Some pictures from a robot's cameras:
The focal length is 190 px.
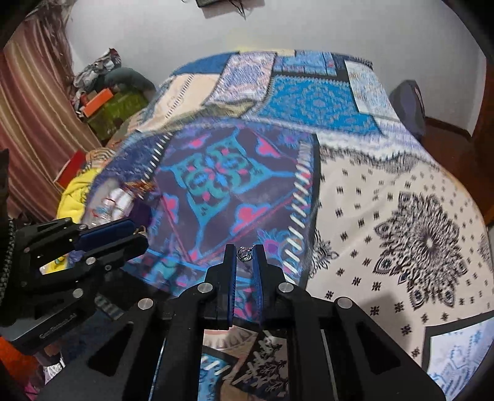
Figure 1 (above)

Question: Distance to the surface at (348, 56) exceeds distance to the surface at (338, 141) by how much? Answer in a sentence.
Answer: The depth of the surface at (348, 56) exceeds that of the surface at (338, 141) by 183 millimeters.

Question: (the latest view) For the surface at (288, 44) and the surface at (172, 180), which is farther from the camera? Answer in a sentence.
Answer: Between the surface at (172, 180) and the surface at (288, 44), the one that lies farther from the camera is the surface at (288, 44).

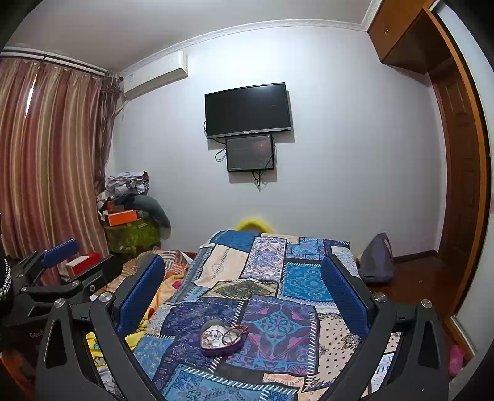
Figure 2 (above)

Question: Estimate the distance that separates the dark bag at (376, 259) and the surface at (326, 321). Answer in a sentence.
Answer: The real-world distance between the dark bag at (376, 259) and the surface at (326, 321) is approximately 1238 millimeters.

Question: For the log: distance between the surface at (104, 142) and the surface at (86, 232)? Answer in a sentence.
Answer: The vector from the surface at (104, 142) to the surface at (86, 232) has a length of 1069 millimeters.

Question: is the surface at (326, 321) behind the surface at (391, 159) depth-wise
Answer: no

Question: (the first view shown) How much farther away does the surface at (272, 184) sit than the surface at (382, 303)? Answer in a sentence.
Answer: The depth gap between the surface at (382, 303) and the farther surface at (272, 184) is 95 millimeters.

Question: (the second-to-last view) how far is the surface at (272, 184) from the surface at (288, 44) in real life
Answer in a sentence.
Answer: The surface at (288, 44) and the surface at (272, 184) are 1285 millimeters apart.

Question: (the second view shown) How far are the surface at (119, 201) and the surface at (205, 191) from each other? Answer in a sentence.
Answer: Measured point to point, the surface at (119, 201) and the surface at (205, 191) are 835 millimeters apart.

